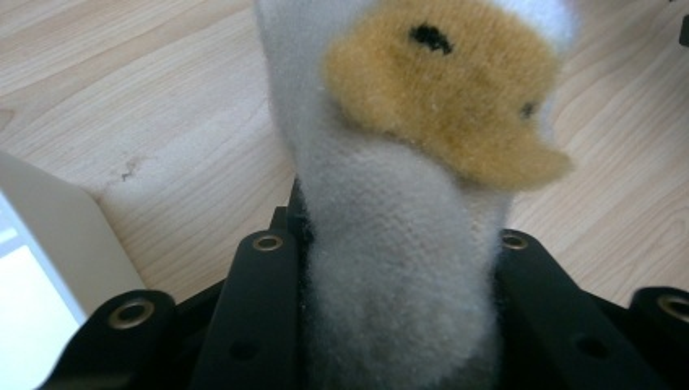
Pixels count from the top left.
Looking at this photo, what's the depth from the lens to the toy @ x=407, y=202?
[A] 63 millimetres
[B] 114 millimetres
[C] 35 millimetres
A
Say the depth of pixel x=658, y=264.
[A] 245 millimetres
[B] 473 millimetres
A
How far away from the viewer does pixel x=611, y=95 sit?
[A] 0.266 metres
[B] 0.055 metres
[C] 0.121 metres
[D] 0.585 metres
A
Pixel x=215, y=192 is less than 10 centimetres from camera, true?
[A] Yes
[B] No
B
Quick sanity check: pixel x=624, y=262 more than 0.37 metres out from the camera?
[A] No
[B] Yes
A
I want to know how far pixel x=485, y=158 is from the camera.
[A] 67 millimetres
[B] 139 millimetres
A
